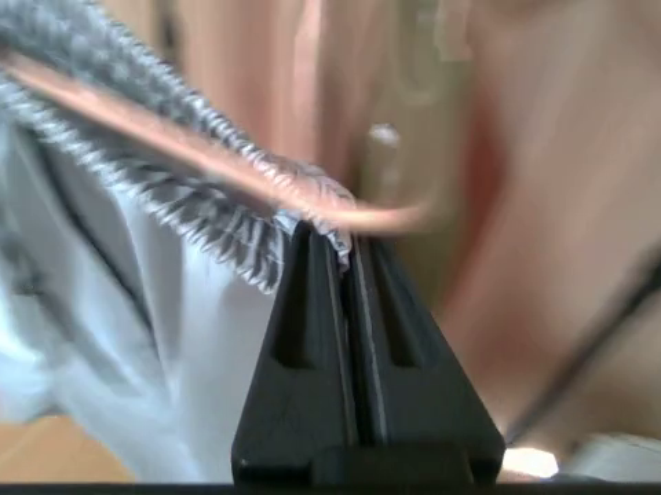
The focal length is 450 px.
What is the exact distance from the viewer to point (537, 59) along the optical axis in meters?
0.55

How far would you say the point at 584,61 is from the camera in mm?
527

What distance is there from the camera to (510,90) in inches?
23.05

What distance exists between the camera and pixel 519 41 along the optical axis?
543 millimetres

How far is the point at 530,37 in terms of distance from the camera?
53.6 cm

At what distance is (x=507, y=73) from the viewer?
57.3 cm

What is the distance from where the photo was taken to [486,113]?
2.027 feet

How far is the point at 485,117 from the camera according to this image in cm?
62.3
